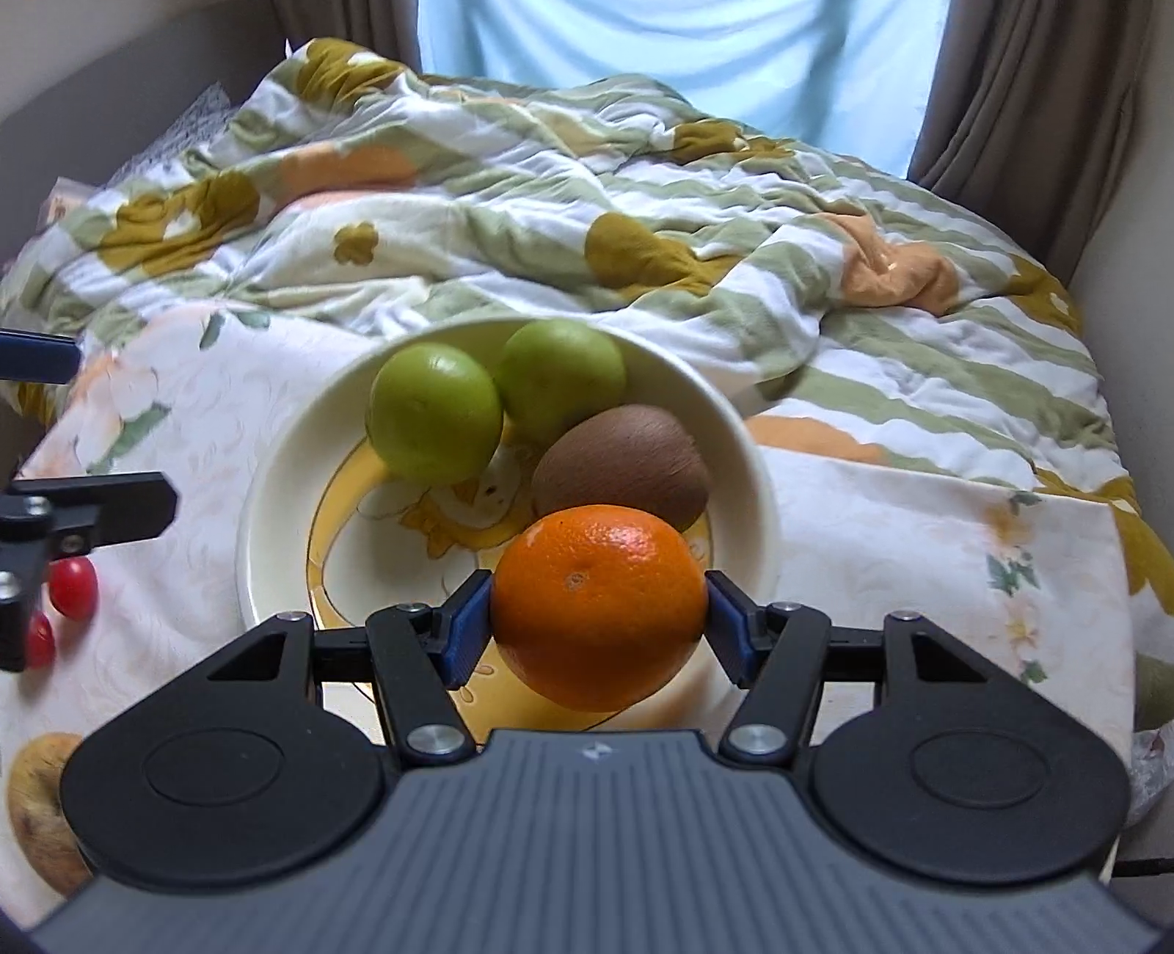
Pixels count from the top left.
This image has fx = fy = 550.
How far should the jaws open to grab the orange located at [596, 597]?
4.9 cm
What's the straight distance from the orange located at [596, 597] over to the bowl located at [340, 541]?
13.4 cm
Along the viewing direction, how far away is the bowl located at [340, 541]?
19.8 cm
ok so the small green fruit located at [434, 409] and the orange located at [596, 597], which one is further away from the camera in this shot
the small green fruit
